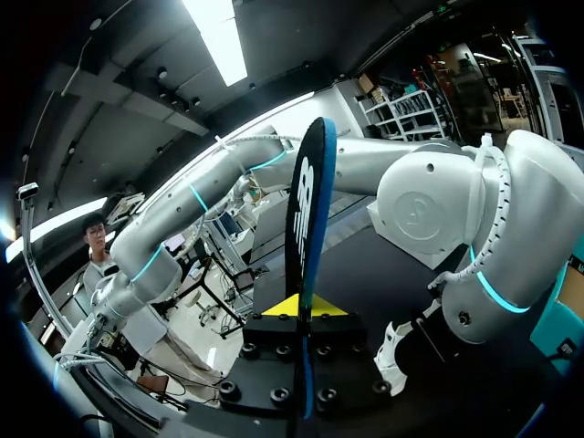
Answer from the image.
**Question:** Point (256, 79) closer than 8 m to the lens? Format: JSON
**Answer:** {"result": true}

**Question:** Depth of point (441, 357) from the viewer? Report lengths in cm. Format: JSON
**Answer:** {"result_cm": 14.8}

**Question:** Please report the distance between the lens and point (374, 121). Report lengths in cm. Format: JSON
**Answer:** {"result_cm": 426.6}

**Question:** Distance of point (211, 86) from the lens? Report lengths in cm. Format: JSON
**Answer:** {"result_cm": 266.2}

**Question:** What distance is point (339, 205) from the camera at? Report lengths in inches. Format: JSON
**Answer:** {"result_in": 54.8}

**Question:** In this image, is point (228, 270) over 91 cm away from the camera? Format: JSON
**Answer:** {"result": true}

